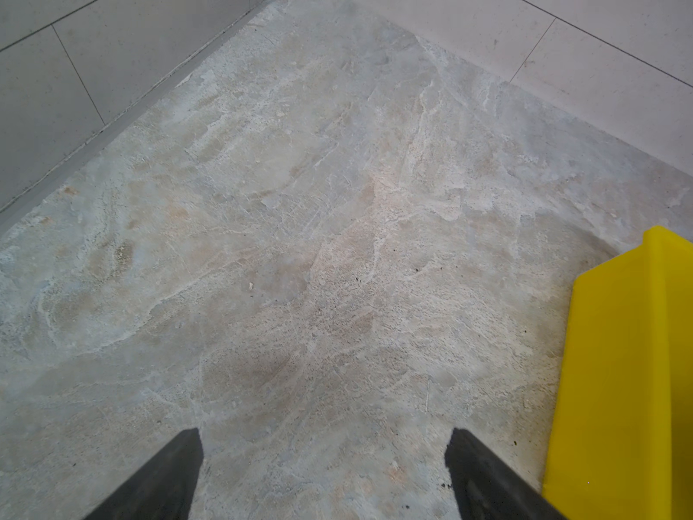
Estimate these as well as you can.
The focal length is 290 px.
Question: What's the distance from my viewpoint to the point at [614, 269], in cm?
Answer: Estimated at 27 centimeters.

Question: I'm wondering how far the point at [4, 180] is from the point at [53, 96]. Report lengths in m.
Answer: Approximately 0.08 meters.

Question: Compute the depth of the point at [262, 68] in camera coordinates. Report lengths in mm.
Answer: About 326 millimeters from the camera.

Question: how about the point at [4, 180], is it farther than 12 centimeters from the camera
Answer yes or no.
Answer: yes

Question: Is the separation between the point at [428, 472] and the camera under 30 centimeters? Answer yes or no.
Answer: yes

